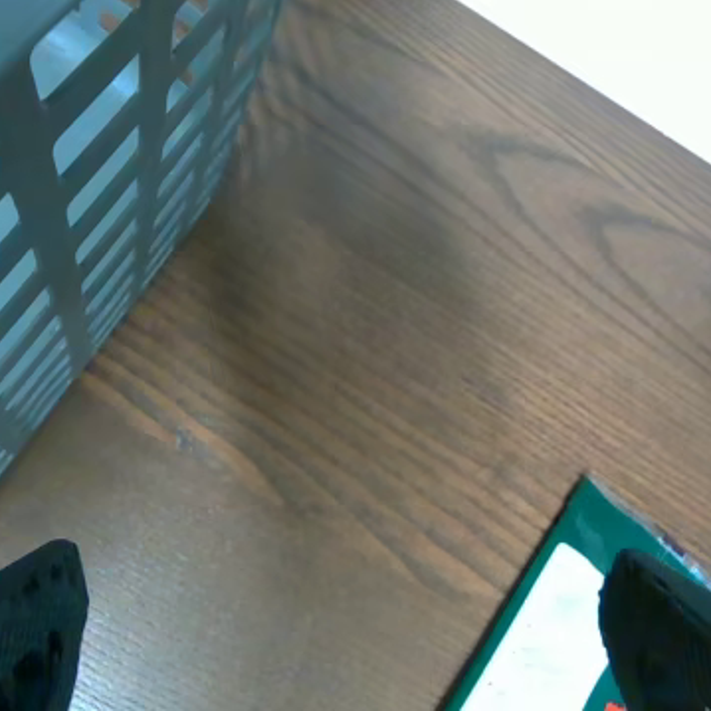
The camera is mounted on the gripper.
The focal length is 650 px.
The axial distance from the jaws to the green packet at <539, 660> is 15 centimeters.
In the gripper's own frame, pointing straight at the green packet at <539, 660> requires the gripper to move down.
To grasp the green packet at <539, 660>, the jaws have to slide right.
